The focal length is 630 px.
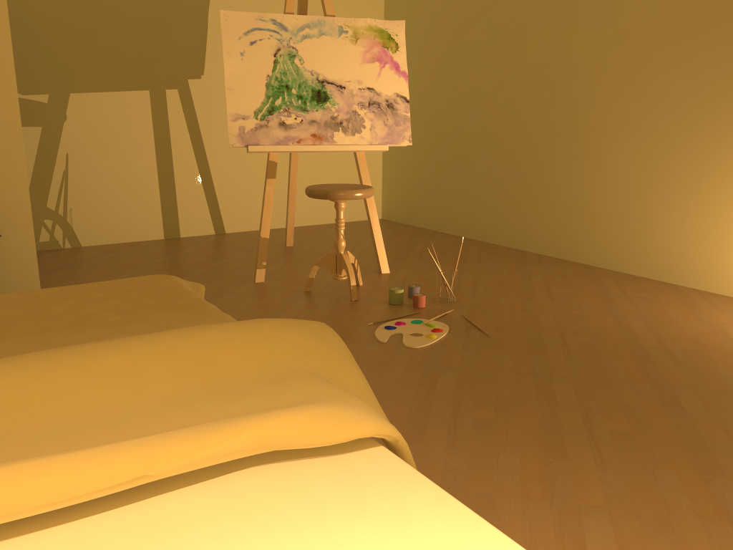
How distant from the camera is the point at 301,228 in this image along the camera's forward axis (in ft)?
17.3

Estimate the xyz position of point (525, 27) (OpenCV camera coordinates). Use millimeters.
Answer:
(1051, -1632, 4189)

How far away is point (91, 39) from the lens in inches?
167

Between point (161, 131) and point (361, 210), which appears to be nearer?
point (161, 131)

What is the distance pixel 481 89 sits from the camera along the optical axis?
181 inches

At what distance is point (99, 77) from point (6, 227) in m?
1.77

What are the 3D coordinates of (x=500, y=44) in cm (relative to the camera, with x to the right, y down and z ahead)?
(93, -160, 439)

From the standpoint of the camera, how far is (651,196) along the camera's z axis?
360 cm

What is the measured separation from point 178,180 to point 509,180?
2.43m

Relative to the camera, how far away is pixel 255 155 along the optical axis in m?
5.05

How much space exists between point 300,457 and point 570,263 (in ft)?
11.2

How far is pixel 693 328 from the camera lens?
9.12 feet

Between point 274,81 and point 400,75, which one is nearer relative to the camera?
point 274,81

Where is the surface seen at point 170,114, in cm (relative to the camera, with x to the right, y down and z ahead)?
(-143, -117, 463)

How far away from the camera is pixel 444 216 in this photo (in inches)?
201

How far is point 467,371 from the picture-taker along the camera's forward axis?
2.28 metres

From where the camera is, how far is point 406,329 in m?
2.72

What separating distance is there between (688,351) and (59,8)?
416cm

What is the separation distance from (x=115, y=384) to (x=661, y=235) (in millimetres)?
3293

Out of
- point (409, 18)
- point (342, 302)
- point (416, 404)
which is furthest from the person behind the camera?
point (409, 18)

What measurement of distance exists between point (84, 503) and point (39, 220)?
157 inches

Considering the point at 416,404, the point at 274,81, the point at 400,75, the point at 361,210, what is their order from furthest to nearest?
the point at 361,210, the point at 400,75, the point at 274,81, the point at 416,404

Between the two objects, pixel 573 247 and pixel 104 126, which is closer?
pixel 573 247
